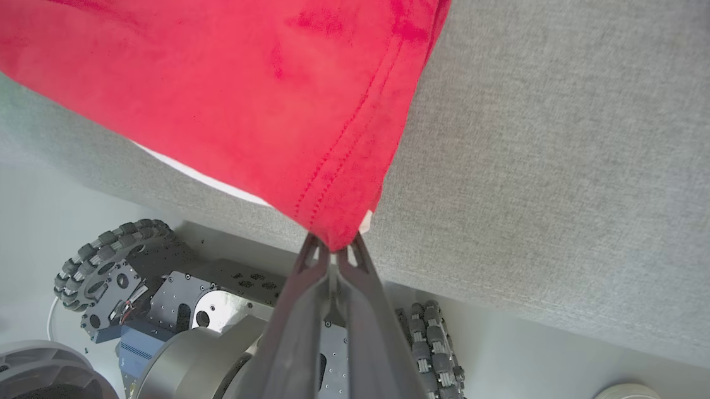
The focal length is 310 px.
Camera-to-point at [677, 329] range? (in millimeters) Return JSON. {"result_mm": 158}
How far would I have to move to get from the point at [240, 179] to the point at [688, 101] in a straight line? (in millimeters) Return JSON. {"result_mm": 211}
If you measured straight from the point at [674, 123] to the point at [479, 166] with a ruler, what would you get? (in millimeters) Return JSON. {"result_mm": 87}
If I drew a straight line from the point at [677, 329] to the point at [492, 3], how long would it be? (in millimeters) Return JSON. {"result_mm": 194}
